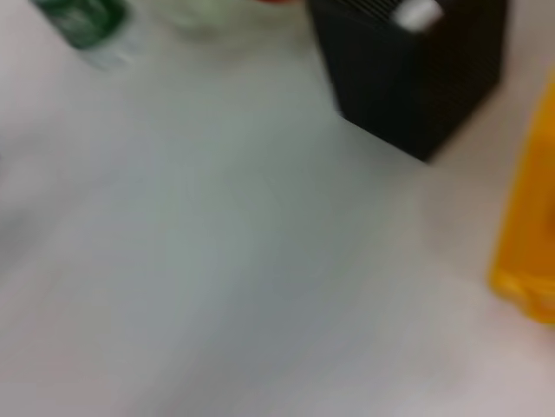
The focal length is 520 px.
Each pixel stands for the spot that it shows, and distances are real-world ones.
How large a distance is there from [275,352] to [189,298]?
0.216 feet

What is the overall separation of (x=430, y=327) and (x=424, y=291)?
0.062ft

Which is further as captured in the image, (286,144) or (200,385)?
(286,144)

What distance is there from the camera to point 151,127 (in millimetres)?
394

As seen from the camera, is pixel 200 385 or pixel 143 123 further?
pixel 143 123

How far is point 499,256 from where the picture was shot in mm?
197

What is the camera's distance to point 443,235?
11.36 inches

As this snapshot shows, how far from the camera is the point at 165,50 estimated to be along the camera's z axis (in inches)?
16.83

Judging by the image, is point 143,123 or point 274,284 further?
point 143,123

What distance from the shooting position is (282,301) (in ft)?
0.98

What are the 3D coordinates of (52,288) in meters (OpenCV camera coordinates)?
(-0.154, 0.053, 0.355)

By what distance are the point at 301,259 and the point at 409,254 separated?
62mm

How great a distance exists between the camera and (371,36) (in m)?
0.24

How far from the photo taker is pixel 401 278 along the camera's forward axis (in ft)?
0.94

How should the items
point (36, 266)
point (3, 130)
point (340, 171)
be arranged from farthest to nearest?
1. point (3, 130)
2. point (36, 266)
3. point (340, 171)

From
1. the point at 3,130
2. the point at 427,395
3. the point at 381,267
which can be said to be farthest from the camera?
the point at 3,130

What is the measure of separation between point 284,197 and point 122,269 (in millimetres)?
116

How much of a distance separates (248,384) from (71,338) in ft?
0.41

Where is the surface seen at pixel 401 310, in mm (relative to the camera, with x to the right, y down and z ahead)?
(63, 53, 278)

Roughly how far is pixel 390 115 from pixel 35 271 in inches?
10.21

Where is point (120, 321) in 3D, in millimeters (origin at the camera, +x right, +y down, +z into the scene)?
(-100, 69, 327)

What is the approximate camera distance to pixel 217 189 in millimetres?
349

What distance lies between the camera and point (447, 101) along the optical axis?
0.28 metres
